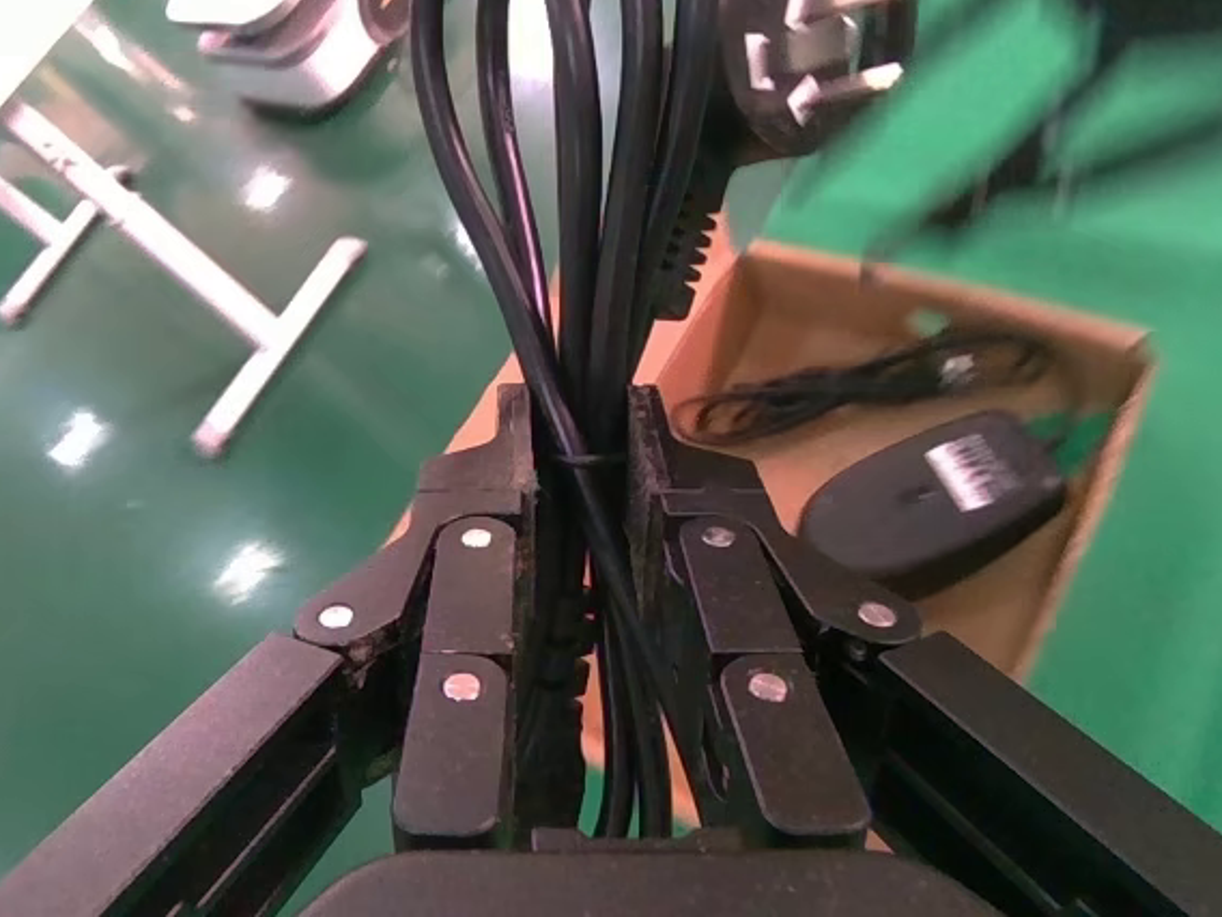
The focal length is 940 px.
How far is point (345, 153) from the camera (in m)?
2.071
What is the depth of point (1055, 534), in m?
0.366
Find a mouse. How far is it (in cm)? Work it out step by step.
Pixel: (934, 496)
Edge pixels: (900, 443), (967, 568)
Apparent span = sqrt((967 - 900)**2 + (568 - 443)**2) = 142 px
True span ~ 5.2 cm
Depth = focal length * true span / apparent span = 940 * 5.2 / 142 = 34.4 cm
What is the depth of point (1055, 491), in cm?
33.7
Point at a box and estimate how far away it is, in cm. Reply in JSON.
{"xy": [1093, 487], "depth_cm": 34.5}
